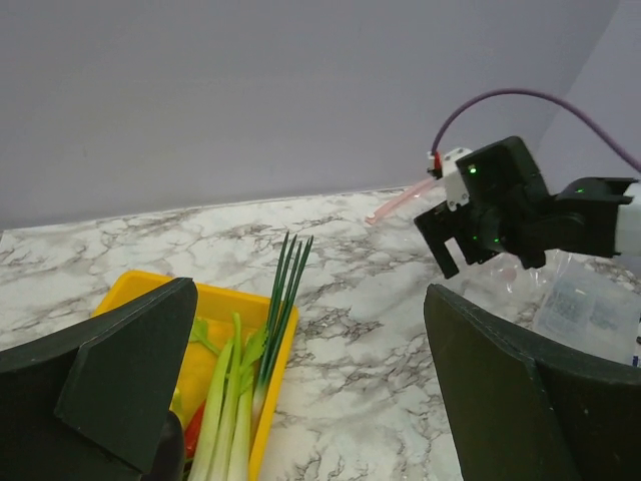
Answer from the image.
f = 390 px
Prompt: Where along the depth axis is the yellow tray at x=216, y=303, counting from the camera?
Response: 21.3in.

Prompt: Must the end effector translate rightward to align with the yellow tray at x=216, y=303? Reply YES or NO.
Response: NO.

